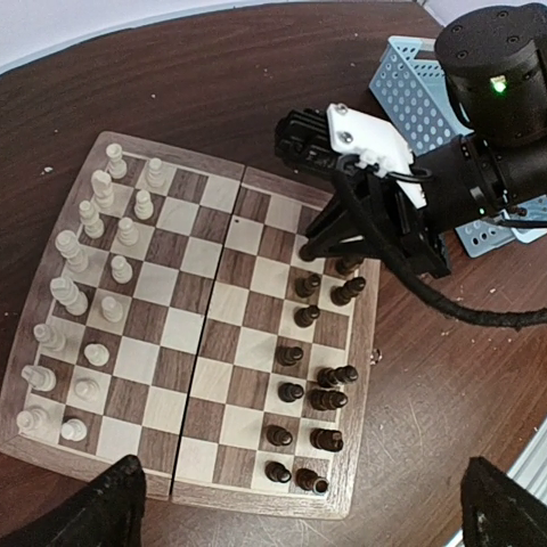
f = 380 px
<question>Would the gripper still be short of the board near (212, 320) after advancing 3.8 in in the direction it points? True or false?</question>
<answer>True</answer>
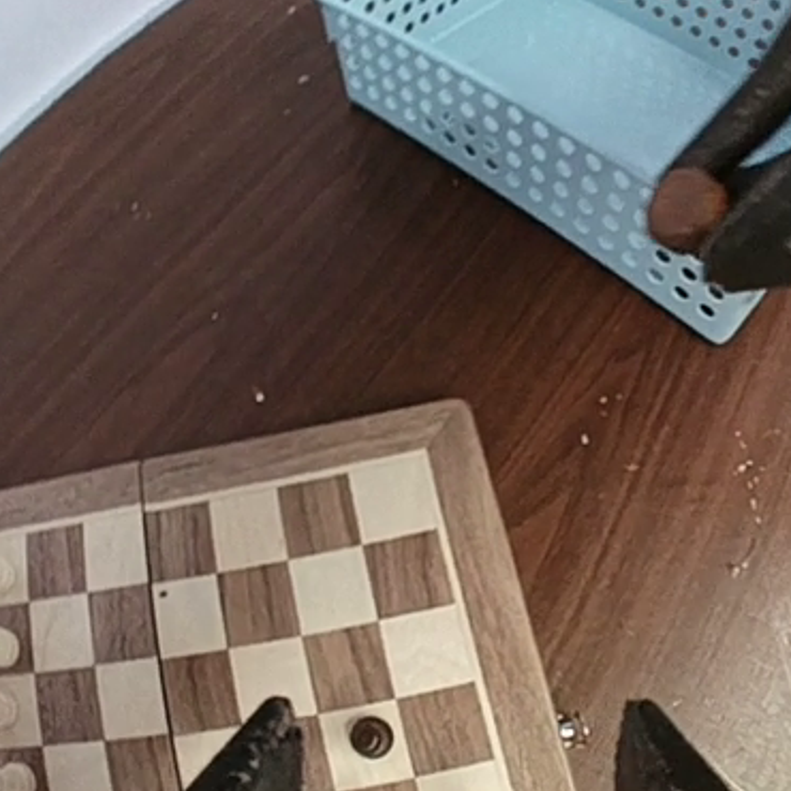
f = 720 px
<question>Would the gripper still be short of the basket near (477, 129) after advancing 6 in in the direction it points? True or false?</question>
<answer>True</answer>
